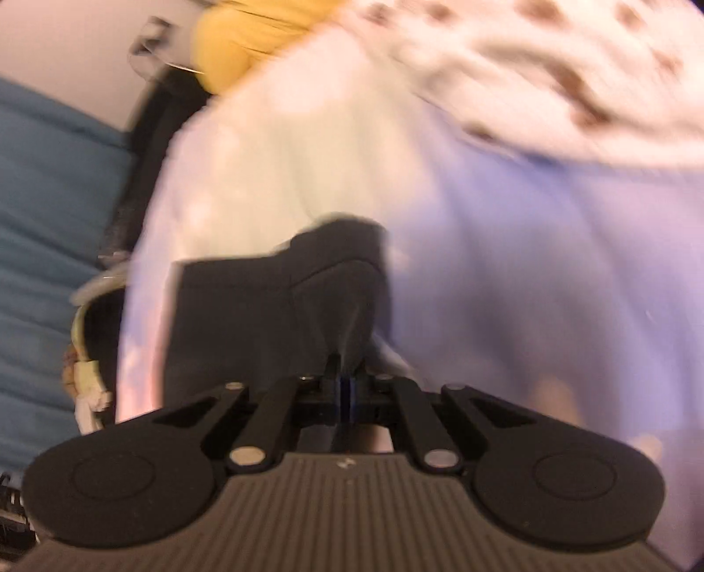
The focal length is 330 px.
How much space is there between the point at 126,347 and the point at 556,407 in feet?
1.703

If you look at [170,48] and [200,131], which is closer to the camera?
[200,131]

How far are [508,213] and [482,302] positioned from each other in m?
0.044

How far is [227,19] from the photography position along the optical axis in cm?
44.3

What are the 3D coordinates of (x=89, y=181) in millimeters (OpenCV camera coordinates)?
(-1210, -494, 1136)

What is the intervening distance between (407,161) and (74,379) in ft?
4.402

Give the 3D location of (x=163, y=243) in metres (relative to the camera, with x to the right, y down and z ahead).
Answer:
(-0.251, -0.058, 0.398)

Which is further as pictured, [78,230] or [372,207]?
[78,230]

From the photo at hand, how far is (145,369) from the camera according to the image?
0.349m

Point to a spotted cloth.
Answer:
[549,66]

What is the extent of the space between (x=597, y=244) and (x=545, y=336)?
47mm

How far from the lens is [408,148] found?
0.184 meters

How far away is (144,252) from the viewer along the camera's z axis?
0.451 metres

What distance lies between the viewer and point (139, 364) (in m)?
0.365

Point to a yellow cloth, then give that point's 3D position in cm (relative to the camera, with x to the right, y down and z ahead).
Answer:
[247,39], at (-18.0, -44.3, 45.0)

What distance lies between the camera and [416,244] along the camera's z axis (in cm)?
16.7

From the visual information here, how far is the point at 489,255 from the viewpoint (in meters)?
0.141

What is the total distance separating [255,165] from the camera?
0.970ft

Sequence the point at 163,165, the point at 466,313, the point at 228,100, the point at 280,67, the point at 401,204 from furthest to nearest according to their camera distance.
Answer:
the point at 163,165
the point at 228,100
the point at 280,67
the point at 401,204
the point at 466,313

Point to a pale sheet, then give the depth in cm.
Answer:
(505, 263), 13.5 cm
